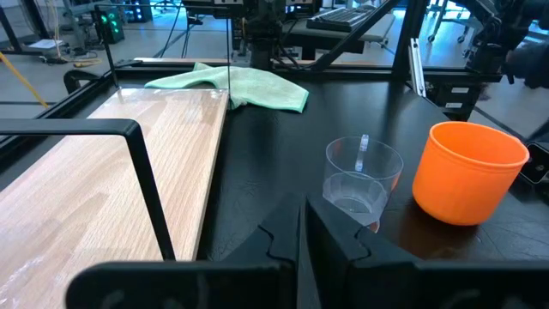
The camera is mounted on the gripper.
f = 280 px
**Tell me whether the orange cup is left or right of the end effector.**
In the photo, the orange cup is found to the right of the gripper.

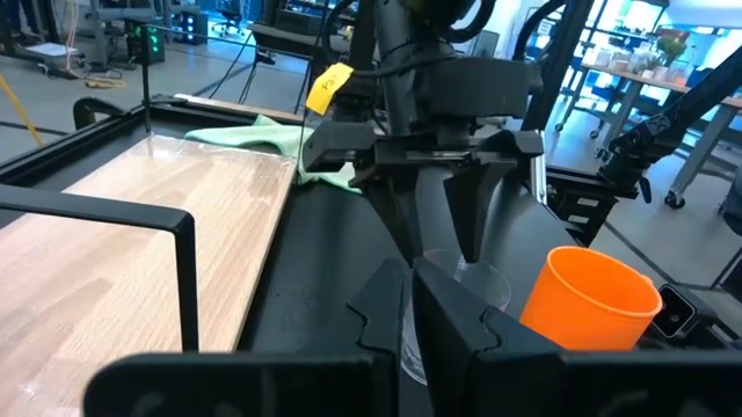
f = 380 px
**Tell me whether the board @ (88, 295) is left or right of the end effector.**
In the photo, the board @ (88, 295) is found to the left of the gripper.

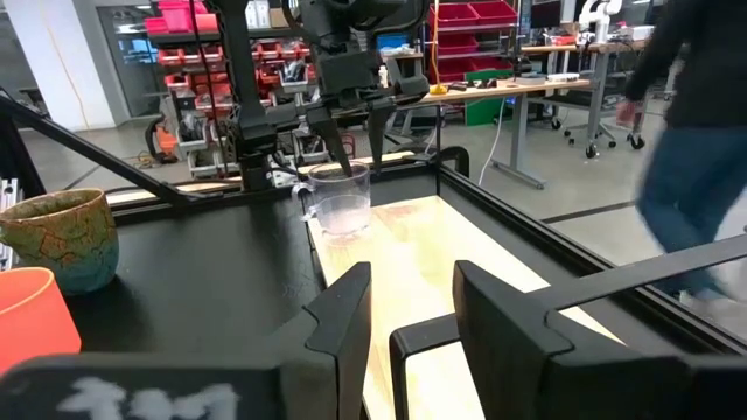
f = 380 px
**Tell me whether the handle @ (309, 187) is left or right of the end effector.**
In the photo, the handle @ (309, 187) is found to the left of the gripper.

